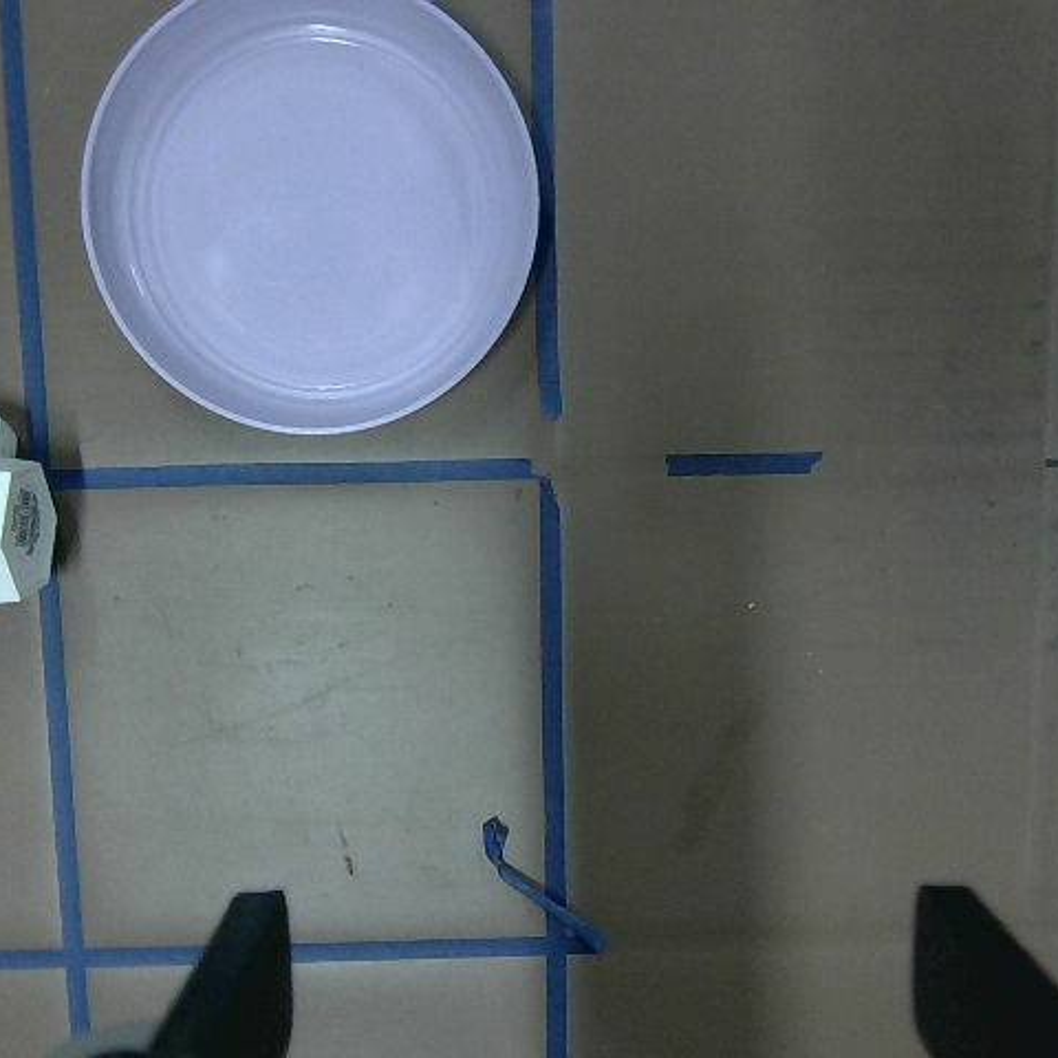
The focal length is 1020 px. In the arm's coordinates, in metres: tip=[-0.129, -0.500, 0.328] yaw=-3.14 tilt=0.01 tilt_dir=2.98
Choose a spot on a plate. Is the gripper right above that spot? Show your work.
Plate: pixel (309, 170)
Spot straight below the gripper: (545, 577)
Error right in the picture ≈ -0.106 m
Error up in the picture ≈ 0.189 m
Picture right, in the arm's axes = (cos(yaw), sin(yaw)) = (cos(-3.14), sin(-3.14)) = (-1.000, -0.002)
Picture up, in the arm's axes = (-sin(yaw), cos(yaw)) = (0.002, -1.000)
Move = error right × picture right + error up × picture up = -0.106 × (-1.000, -0.002) + 0.189 × (0.002, -1.000) = (0.106, -0.189) m
Target = tip + move = (-0.129, -0.500) + (0.106, -0.189) = (-0.023, -0.689) m
Length of the move = √(0.106² + (-0.189)²) = 0.217 m
Lined up (within 0.02 m)? 0.217 ≥ 0.02, so no
